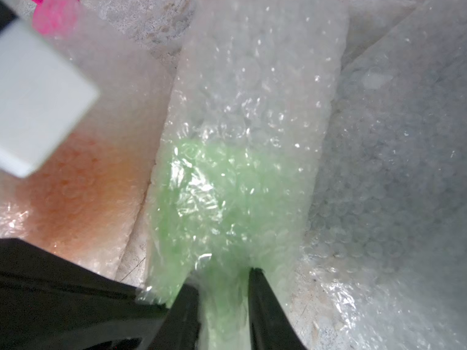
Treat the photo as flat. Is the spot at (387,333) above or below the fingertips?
In the photo, the spot at (387,333) is below the fingertips.
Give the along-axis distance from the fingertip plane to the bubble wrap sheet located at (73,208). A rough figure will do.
0.06m ahead.
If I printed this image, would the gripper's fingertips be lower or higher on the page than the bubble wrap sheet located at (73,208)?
The gripper's fingertips are lower in the image.
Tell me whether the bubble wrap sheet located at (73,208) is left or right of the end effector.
Left.
